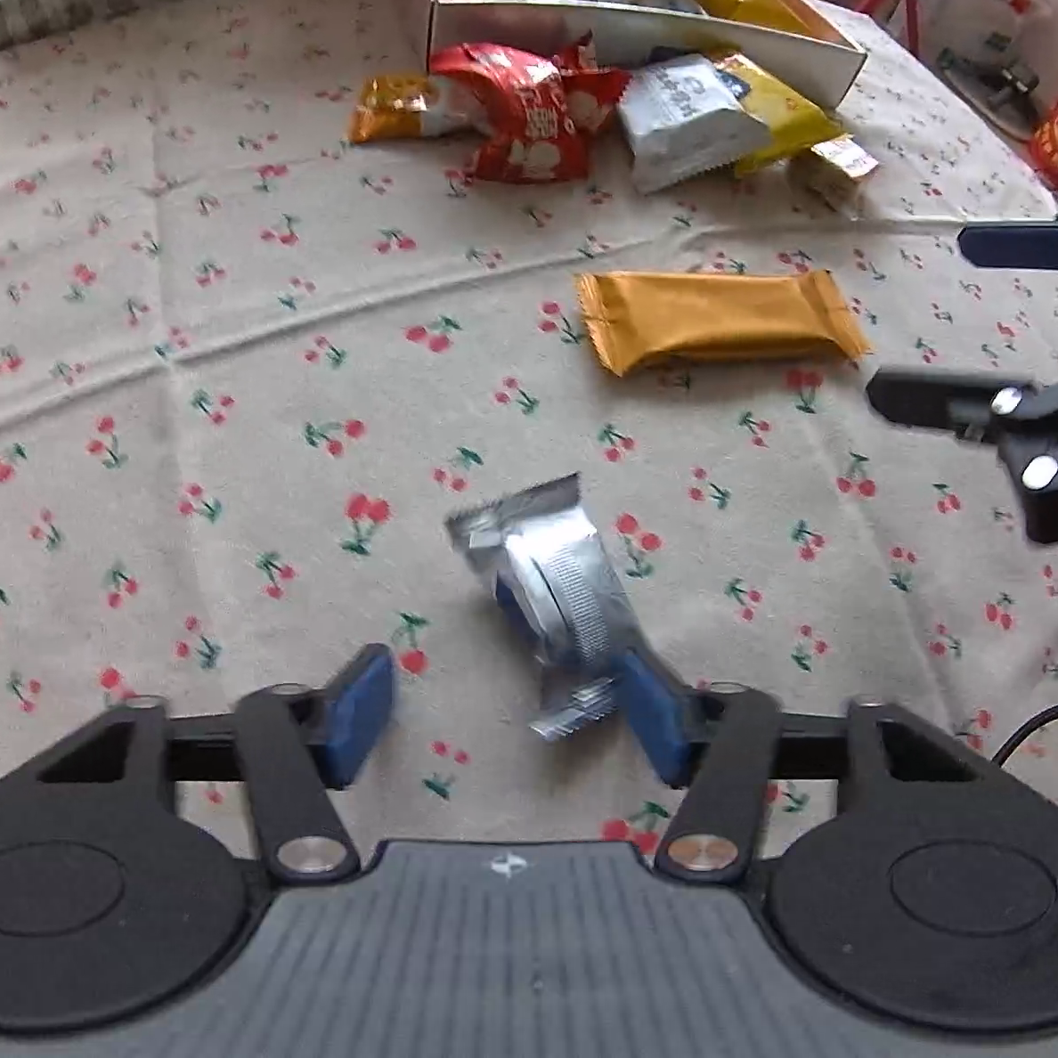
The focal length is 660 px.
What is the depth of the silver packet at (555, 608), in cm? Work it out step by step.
Actual size ≈ 5.6 cm
Edge pixels: (509, 495), (599, 717)
Size in pixels = √((599 - 509)² + (717 - 495)²) = 240 px
Depth = focal length · actual size / size in pixels = 660 · 5.6 / 240 = 15.4 cm
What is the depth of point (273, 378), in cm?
19.6
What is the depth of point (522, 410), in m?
0.20
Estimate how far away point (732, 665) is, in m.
0.17
